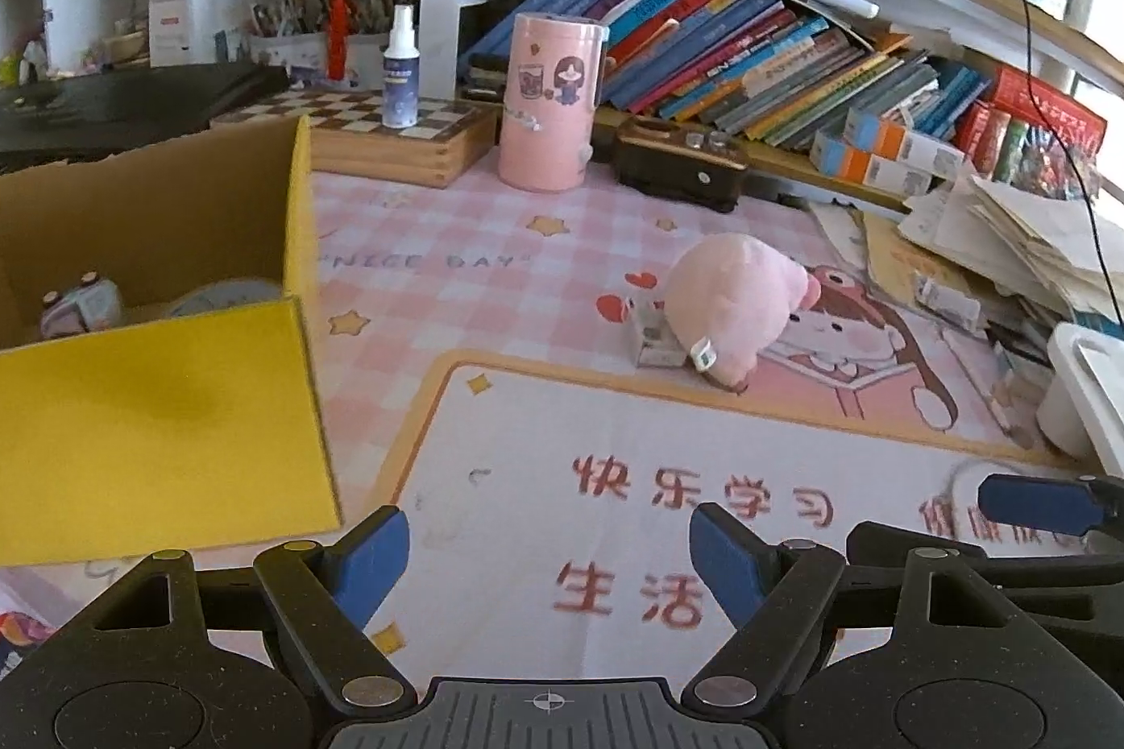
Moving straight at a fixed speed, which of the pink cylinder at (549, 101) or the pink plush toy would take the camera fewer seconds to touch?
The pink plush toy.
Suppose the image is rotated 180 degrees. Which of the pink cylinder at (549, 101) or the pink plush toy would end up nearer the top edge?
The pink plush toy.
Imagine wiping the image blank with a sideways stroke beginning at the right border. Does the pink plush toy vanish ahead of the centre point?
Yes.
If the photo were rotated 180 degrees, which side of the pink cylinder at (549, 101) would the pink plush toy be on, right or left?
Left.
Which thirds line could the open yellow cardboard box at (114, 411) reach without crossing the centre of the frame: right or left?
Left.
